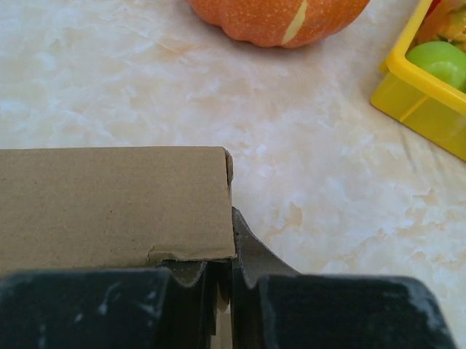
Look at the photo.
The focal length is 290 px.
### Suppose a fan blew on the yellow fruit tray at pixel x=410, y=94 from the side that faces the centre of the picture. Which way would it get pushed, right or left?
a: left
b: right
b

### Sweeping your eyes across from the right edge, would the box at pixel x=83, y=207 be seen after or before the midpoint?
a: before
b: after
b

